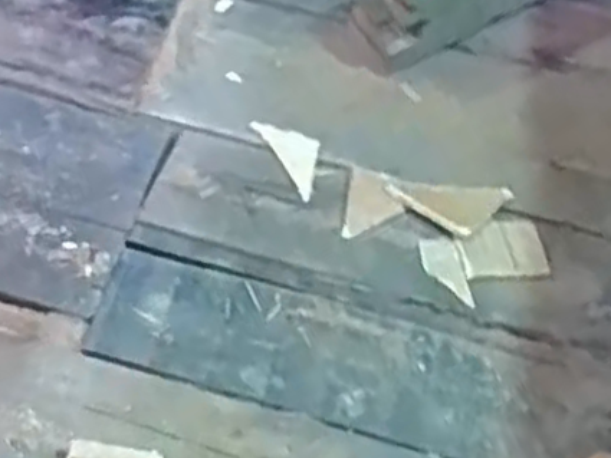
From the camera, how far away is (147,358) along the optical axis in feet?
2.31

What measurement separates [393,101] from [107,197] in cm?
26.9

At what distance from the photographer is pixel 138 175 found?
80.4 centimetres

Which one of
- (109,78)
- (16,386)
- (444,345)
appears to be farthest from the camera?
(109,78)

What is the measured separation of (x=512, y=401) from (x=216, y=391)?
206mm

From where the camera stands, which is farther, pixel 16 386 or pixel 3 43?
pixel 3 43

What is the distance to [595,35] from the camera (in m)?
1.01

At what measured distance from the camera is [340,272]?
77.4 centimetres

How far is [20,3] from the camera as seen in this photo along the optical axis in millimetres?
886

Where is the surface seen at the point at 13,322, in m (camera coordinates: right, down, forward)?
(-0.209, 0.068, 0.713)

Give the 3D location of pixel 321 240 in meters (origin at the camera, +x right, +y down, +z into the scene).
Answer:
(0.011, 0.009, 0.786)

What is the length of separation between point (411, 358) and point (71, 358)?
0.800 ft

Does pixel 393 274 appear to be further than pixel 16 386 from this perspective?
Yes

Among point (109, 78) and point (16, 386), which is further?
point (109, 78)

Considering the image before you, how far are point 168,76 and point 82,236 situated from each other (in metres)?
0.19

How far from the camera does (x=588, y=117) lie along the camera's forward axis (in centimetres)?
91.6

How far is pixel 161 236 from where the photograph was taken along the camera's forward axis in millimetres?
768

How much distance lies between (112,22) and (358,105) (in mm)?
229

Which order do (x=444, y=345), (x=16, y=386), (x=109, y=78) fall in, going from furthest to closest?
(x=109, y=78)
(x=444, y=345)
(x=16, y=386)

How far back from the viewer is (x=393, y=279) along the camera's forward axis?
2.556ft

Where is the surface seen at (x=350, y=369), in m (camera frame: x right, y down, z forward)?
(0.030, 0.099, 0.728)

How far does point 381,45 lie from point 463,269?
230 millimetres

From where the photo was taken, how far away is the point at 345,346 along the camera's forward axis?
73.8cm
